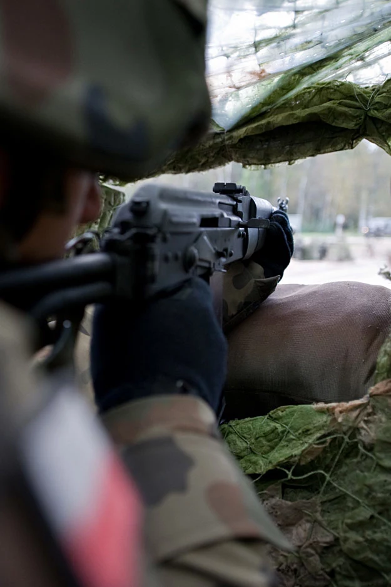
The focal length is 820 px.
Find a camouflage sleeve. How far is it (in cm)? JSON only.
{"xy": [244, 291], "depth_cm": 110.5}
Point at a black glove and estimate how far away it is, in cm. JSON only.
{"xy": [159, 349], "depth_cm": 69.0}
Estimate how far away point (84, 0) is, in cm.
58.4
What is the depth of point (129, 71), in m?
0.59
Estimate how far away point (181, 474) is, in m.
0.61
